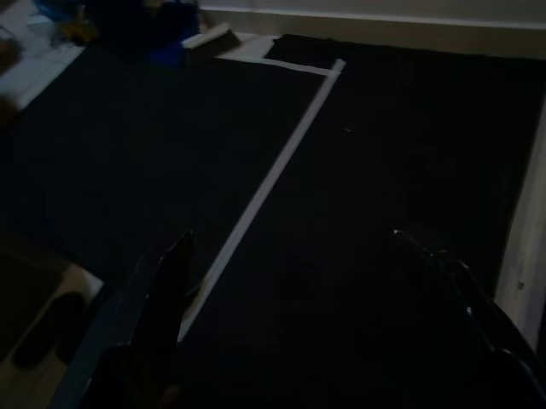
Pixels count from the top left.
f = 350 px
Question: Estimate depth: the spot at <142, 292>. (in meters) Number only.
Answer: 0.078

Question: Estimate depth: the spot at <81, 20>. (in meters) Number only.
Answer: 1.442

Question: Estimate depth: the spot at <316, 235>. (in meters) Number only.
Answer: 0.842

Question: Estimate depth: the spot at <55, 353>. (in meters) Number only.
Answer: 0.867

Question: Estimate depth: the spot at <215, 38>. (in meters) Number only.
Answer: 1.275

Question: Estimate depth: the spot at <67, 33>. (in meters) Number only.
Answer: 1.539

